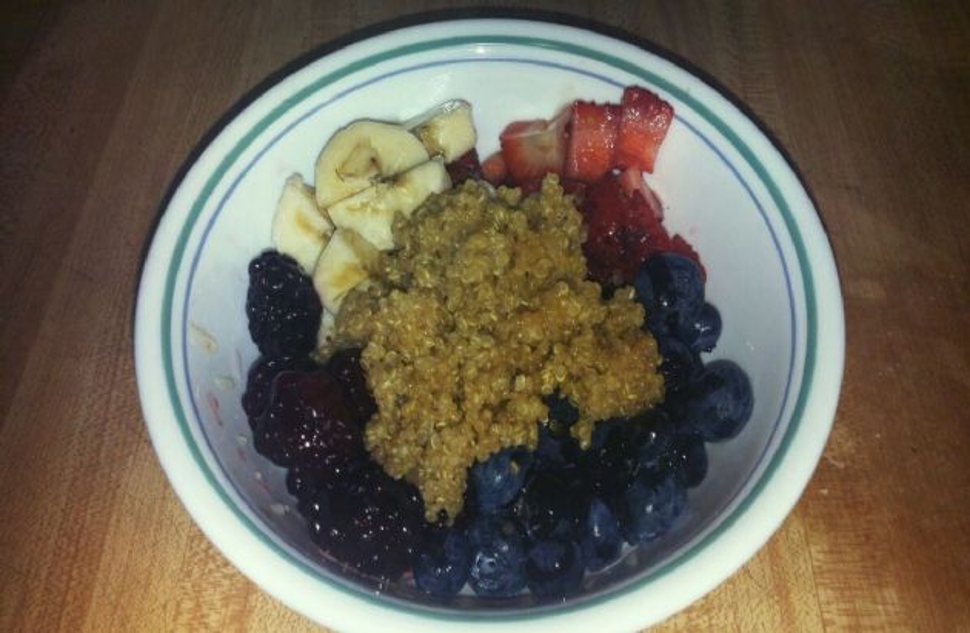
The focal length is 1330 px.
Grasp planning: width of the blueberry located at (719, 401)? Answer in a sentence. It's about 1.9 centimeters across.
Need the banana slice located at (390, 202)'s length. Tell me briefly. Looks like 3.0 centimeters.
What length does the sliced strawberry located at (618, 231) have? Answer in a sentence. That's around 2.7 centimeters.
